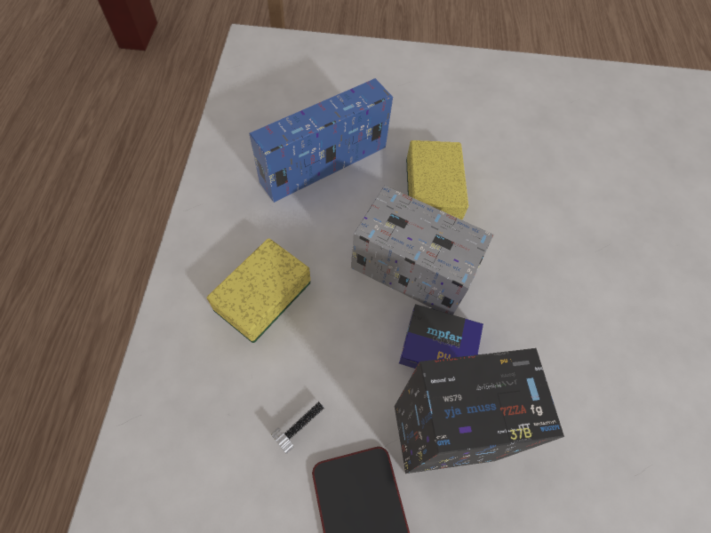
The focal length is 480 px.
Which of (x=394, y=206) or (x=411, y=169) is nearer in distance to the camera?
(x=394, y=206)

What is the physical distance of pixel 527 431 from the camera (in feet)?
1.072

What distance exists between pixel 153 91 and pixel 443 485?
1.948m

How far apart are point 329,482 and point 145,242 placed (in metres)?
1.371

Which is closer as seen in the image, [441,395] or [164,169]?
[441,395]

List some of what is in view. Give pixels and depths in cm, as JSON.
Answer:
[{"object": "sponge", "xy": [437, 176], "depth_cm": 57.9}, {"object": "bolt", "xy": [295, 428], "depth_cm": 45.4}, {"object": "box", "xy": [322, 139], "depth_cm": 55.1}]

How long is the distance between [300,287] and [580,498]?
0.344 meters

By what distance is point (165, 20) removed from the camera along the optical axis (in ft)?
6.982

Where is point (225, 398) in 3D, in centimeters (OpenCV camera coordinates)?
(-13.1, 13.3, 48.0)

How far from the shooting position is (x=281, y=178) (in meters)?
0.565

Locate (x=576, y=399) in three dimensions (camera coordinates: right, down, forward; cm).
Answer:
(22.9, 13.8, 49.7)

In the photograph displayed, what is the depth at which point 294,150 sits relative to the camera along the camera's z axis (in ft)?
1.765

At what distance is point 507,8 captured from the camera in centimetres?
228.7

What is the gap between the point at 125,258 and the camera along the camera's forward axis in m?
1.568

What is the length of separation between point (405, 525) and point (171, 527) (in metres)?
0.209

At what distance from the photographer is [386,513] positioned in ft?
1.416

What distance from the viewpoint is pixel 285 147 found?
525 millimetres

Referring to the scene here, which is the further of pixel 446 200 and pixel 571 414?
pixel 446 200
